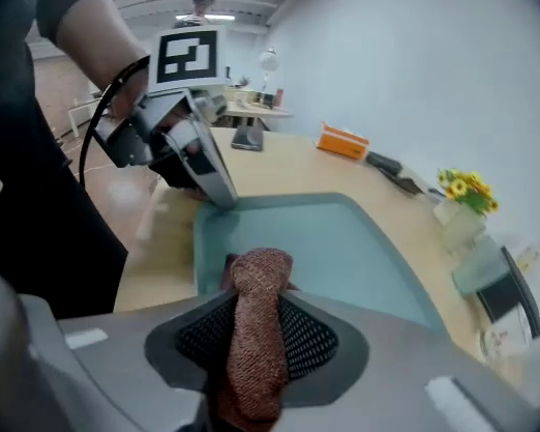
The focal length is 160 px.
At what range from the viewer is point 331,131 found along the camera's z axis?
0.41 meters

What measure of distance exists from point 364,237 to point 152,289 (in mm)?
260

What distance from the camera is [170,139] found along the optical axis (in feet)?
0.39

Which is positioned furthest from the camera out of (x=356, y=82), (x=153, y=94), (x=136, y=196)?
(x=136, y=196)

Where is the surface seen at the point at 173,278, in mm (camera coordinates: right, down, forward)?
(-88, 57, 122)

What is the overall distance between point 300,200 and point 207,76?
0.18 m

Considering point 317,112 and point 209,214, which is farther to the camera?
point 317,112

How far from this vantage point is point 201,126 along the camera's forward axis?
0.12 metres

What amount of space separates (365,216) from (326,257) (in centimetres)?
11.1

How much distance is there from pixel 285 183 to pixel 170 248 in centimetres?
19.9

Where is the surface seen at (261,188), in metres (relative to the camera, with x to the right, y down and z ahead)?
(-0.014, -0.044, 0.243)

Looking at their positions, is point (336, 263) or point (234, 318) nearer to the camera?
point (234, 318)

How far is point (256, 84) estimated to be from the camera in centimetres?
278.7

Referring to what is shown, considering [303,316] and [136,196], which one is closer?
[303,316]

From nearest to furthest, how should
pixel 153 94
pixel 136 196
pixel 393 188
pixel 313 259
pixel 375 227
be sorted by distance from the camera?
1. pixel 153 94
2. pixel 313 259
3. pixel 375 227
4. pixel 393 188
5. pixel 136 196

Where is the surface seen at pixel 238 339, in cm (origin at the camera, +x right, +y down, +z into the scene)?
(-1.7, 7.1, 7.5)

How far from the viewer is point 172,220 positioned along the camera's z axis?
166mm

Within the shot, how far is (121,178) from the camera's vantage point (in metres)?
1.32

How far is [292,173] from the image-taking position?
0.30 meters

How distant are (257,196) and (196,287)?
0.13 meters

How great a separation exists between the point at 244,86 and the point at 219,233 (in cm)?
309.4

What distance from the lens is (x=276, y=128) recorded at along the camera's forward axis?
2365 millimetres

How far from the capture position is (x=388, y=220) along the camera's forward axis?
0.25 metres
